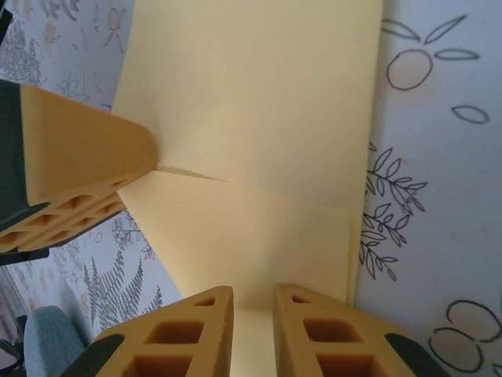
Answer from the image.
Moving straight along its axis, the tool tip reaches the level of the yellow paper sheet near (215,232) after 0.9 inches.
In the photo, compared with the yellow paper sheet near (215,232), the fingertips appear lower.
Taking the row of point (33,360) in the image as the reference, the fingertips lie above it.
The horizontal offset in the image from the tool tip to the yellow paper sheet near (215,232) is 0.5 inches to the left.
